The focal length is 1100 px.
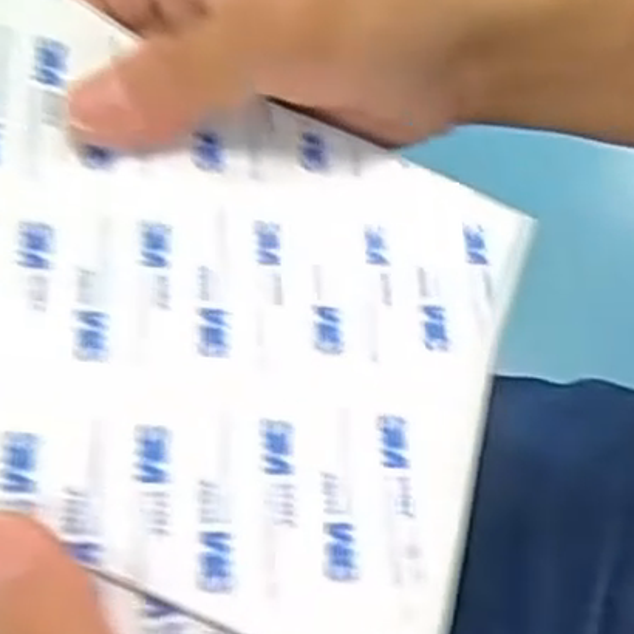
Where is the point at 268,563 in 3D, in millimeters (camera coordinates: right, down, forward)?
(-10, 52, 240)

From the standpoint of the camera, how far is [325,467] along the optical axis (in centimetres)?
25.1

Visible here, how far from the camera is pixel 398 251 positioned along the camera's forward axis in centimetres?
27.8

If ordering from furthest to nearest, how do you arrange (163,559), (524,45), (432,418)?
(524,45) > (432,418) > (163,559)

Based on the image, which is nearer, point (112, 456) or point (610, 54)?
point (112, 456)

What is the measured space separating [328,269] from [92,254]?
0.057 metres

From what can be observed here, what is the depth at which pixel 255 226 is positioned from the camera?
27.2cm

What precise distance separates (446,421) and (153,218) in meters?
0.085

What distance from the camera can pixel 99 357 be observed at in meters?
0.248

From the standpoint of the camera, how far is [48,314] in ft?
0.823

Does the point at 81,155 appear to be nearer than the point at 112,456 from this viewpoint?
No

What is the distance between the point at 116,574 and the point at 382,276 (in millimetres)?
94

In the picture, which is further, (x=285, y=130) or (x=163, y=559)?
(x=285, y=130)

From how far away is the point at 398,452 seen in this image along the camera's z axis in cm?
25.6

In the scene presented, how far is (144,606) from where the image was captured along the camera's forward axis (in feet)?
0.765

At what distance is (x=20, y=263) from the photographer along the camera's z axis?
0.255 meters

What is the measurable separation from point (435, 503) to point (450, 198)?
0.080 m

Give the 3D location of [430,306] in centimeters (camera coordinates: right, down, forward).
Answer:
(2.8, -0.3, 27.3)

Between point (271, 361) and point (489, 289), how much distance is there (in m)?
0.061

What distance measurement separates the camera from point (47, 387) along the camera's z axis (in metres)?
0.244

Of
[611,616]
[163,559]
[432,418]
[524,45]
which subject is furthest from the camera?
[611,616]

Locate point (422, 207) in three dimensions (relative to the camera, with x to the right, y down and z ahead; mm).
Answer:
(28, -29, 286)

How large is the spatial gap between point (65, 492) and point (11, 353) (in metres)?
0.033
